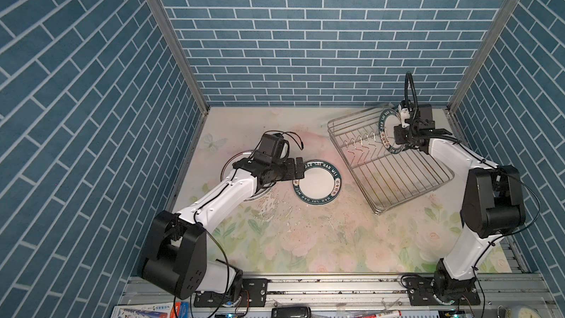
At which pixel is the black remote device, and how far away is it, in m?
(281, 312), 0.681 m
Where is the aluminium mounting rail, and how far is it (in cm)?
(500, 291), 76.8 cm
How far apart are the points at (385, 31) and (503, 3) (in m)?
0.40
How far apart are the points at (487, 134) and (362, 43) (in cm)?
61.0
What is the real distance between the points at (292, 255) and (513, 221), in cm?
60.0
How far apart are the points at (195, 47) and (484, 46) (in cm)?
112.5
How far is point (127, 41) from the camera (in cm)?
76.9
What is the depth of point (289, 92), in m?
1.21
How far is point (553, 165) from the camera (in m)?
0.74
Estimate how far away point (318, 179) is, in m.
0.98
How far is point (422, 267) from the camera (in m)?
0.81
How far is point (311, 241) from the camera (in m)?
0.85
